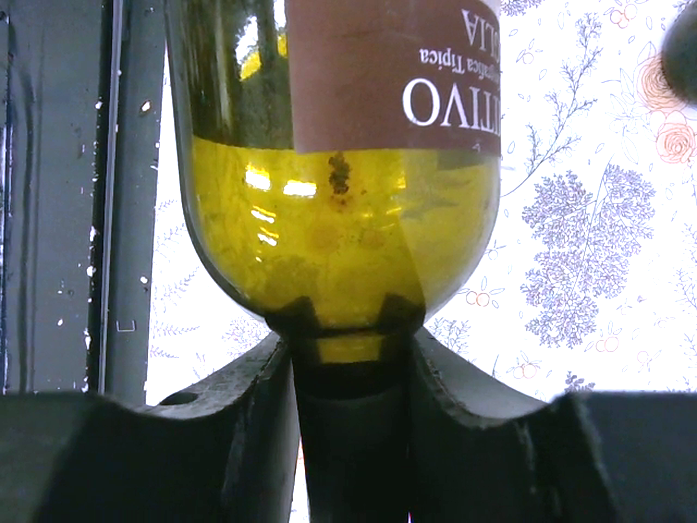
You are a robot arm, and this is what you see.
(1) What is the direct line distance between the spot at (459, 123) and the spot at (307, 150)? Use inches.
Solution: The 3D distance between the spot at (459, 123) and the spot at (307, 150) comes to 1.1 in.
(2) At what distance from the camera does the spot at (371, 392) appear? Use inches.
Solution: From the lens, the spot at (371, 392) is about 4.1 in away.
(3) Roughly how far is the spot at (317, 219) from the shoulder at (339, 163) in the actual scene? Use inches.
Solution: The estimated distance from the shoulder at (339, 163) to the spot at (317, 219) is 0.4 in.
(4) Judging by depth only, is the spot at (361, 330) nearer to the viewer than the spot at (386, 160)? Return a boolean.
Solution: False
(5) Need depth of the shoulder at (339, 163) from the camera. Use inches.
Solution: Seen from the camera, the shoulder at (339, 163) lies at a depth of 2.9 in.
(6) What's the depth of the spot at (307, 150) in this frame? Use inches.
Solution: Relative to the camera, the spot at (307, 150) sits at a depth of 2.9 in.
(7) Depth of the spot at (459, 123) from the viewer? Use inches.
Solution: The distance from the camera to the spot at (459, 123) is 3.0 in.
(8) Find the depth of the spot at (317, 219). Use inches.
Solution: The camera sees the spot at (317, 219) at a depth of 3.1 in.
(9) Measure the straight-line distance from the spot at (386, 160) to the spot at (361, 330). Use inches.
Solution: Straight-line distance, the spot at (386, 160) to the spot at (361, 330): 1.5 in.
